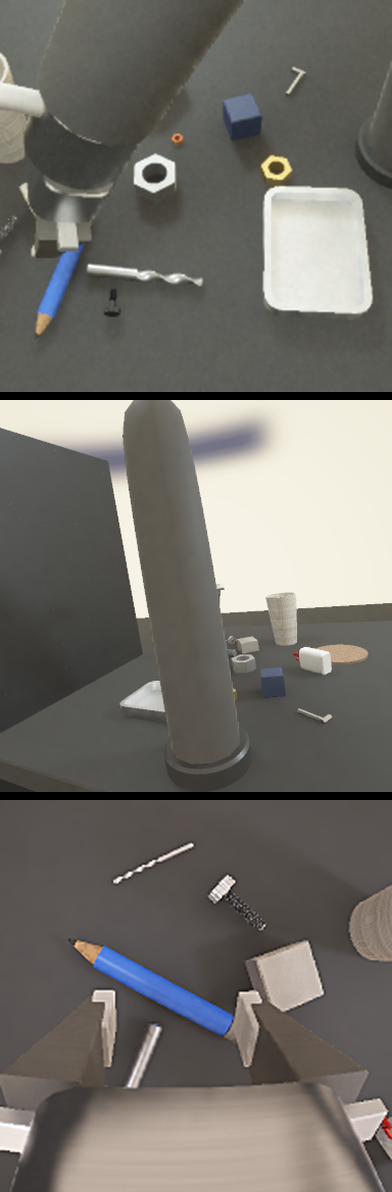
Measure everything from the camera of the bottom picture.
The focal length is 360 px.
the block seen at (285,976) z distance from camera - 0.21m
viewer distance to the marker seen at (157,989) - 0.21m
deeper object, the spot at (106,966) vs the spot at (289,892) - the spot at (289,892)
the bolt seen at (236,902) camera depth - 0.22m
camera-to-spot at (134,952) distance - 0.22m
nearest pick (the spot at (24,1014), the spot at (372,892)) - the spot at (24,1014)
